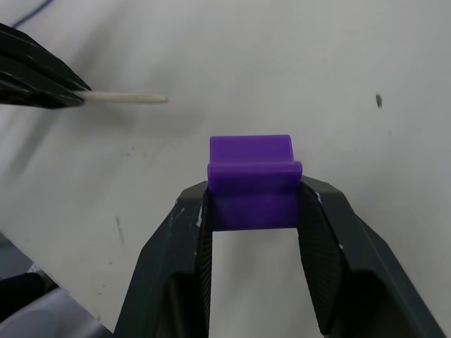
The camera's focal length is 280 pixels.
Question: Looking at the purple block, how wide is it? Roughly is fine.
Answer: 0.03 m

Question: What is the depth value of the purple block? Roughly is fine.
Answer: 0.08 m

